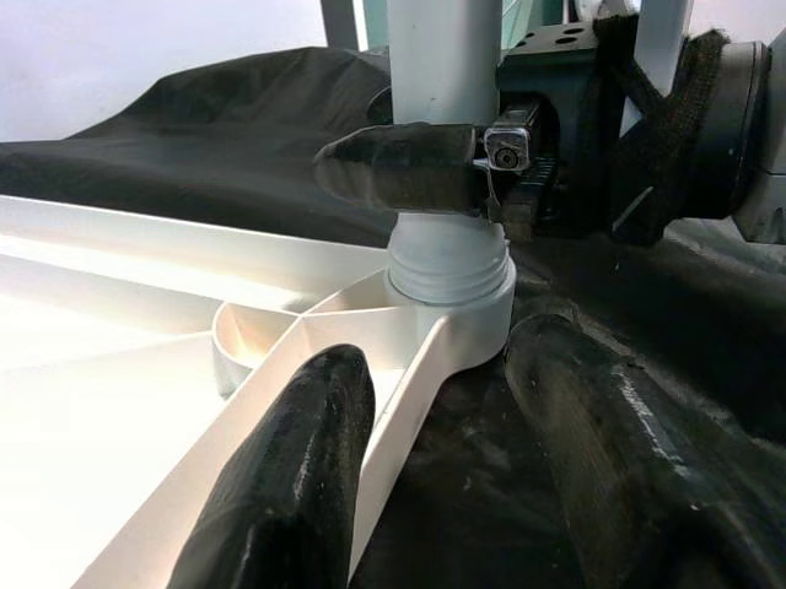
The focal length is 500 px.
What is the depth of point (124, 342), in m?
0.236
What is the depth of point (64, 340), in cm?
23.6
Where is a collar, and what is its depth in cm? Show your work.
Pixel: (448, 263)
Opposite edges: (389, 258), (509, 261)
Apparent span = sqrt((509 - 389)^2 + (261 - 258)^2) = 120 px
Physical span: about 4.8 cm
Distance = focal length * physical span / apparent span = 500 * 4.8 / 120 = 20.0 cm
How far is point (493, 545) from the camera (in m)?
0.154
